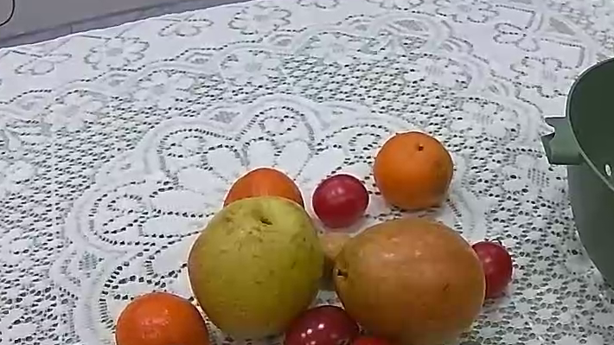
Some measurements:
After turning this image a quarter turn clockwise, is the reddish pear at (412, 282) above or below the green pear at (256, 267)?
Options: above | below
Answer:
below
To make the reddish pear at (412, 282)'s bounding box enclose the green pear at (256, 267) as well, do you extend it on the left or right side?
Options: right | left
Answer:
left
